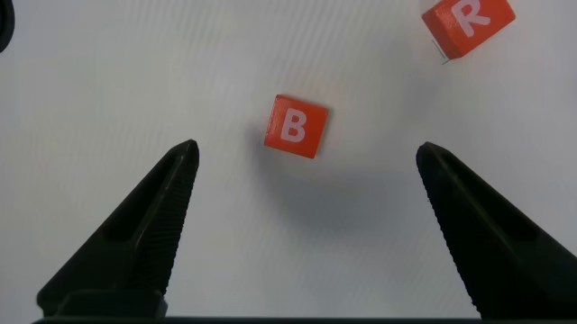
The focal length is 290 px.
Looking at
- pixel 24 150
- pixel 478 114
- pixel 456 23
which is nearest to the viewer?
pixel 456 23

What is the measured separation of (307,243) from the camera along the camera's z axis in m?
0.19

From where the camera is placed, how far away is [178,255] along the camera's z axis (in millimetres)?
200

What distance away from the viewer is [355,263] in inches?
7.54

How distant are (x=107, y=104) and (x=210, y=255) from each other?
4.63 inches

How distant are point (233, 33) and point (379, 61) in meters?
0.08

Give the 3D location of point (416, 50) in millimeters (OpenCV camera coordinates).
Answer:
(74, -61, 161)

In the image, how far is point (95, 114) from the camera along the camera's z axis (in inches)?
7.20

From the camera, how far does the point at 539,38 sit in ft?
0.51

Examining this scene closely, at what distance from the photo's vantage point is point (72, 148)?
18.9cm

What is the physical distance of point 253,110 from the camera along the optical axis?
0.573ft

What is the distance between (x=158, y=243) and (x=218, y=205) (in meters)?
0.11

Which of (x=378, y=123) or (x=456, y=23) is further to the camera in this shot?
(x=378, y=123)

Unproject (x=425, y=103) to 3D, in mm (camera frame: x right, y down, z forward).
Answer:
(82, -33, 167)

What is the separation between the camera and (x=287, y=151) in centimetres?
17.9

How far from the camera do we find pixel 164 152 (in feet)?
0.60

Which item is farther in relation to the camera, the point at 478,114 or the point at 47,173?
the point at 47,173

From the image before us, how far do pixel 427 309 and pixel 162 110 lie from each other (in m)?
0.22

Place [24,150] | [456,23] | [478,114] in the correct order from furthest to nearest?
[24,150] > [478,114] > [456,23]

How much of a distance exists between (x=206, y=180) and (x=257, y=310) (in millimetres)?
100

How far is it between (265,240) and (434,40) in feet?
0.51

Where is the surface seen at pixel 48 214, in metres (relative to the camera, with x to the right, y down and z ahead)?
(-0.164, 0.038, 0.202)

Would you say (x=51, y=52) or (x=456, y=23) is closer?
(x=456, y=23)
